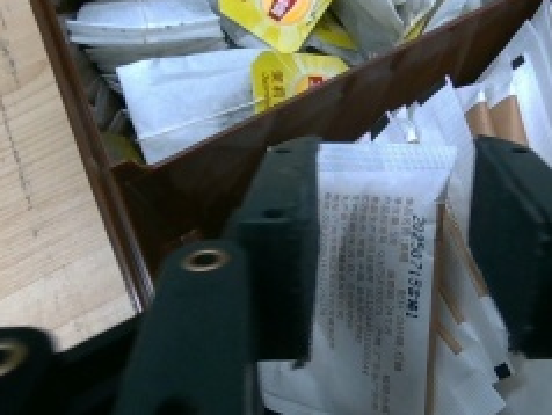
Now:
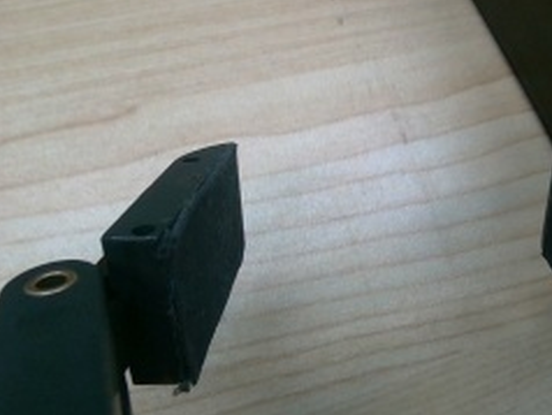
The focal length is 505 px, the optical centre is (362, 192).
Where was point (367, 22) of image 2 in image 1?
[62, 226]
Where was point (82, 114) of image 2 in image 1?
out of view
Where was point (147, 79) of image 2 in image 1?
out of view
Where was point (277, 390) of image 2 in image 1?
out of view
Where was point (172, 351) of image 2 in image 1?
on the gripper
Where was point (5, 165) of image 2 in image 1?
out of view
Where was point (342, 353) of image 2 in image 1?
out of view
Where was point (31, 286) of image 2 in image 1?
on the gripper
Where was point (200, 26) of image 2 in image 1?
out of view
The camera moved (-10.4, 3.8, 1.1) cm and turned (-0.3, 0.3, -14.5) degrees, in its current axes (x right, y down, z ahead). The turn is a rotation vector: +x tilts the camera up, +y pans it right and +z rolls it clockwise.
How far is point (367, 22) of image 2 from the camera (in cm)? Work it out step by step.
In image 1: (62, 226)
Lens distortion: small
With the camera's turn undone = (62, 226) rotated by (0.3, -0.3, 14.5) degrees = (60, 147)
Disparity in x = 60 - 367 = -307 px
Pixels from centre = 60 - 362 = -302 px
Depth = (focal length × move right - pixels from centre × move ahead) / disparity = (505 × (-10.4) - (-302) × 1.1) / (-307) = (-5252 - (-332.2)) / (-307) = -4919.8 / (-307) = 16.0 cm
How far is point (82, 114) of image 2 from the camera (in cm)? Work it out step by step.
In image 1: out of view, so can't triangulate
Depth by eye ≈ 13.6 cm
